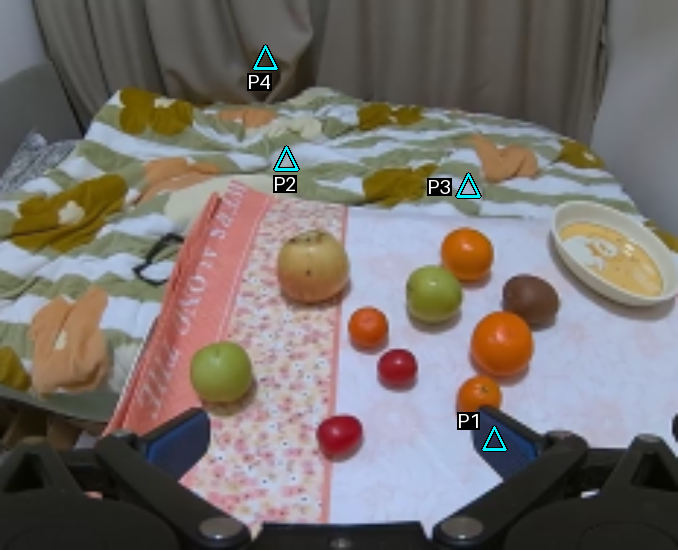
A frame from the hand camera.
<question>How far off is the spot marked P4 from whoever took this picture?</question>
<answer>1.27 m.</answer>
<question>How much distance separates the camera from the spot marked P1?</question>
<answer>0.11 m.</answer>
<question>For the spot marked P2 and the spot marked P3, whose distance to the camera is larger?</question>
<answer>The spot marked P2.</answer>
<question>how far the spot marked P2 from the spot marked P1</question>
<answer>1.01 m.</answer>
